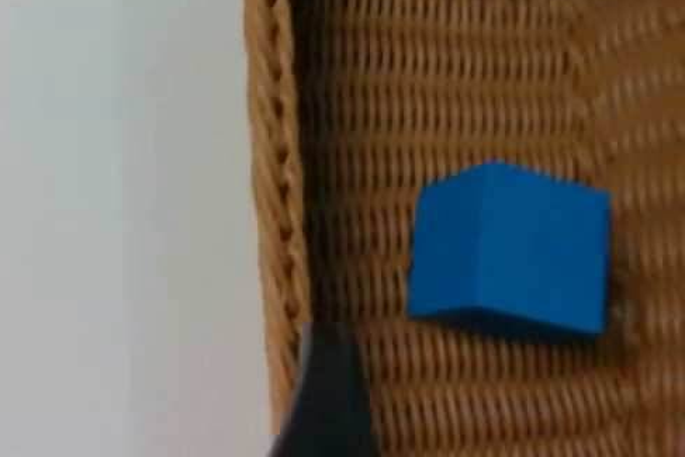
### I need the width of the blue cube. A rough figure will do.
roughly 3 inches

